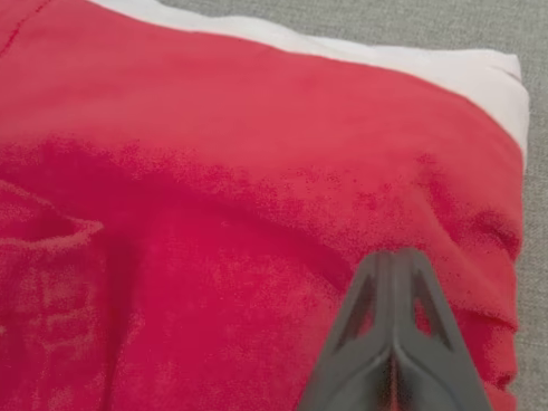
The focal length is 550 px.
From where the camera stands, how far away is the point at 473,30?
0.662 feet

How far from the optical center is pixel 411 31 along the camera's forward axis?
206mm

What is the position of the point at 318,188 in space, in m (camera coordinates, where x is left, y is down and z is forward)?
(-0.010, -0.004, 0.120)

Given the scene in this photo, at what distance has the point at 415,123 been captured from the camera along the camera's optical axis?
129 millimetres

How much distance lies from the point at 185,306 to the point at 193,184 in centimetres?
2.7

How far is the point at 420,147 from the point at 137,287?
7.0 cm

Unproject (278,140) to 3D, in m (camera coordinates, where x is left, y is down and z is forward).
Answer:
(-0.002, -0.015, 0.130)

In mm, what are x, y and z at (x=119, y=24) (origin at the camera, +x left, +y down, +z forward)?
(39, -48, 164)

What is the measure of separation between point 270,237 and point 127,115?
1.80 inches

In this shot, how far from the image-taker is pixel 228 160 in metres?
0.128

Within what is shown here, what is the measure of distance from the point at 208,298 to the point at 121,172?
0.115 feet

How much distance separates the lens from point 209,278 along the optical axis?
0.411 ft

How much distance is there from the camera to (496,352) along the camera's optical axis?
0.372 feet

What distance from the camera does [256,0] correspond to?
229 mm

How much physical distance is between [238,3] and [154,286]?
0.139m

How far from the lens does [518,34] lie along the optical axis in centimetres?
19.8

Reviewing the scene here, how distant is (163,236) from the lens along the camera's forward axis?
132mm

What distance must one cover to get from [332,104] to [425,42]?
0.085 metres
